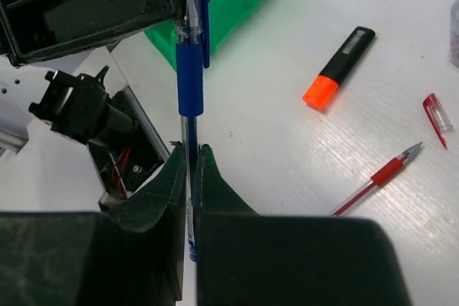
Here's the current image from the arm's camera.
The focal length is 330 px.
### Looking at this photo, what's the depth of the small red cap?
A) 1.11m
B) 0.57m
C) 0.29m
C

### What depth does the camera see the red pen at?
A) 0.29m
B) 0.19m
A

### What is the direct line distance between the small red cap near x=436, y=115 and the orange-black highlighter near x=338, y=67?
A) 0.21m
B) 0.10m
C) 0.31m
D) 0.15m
B

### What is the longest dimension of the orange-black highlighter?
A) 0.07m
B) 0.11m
B

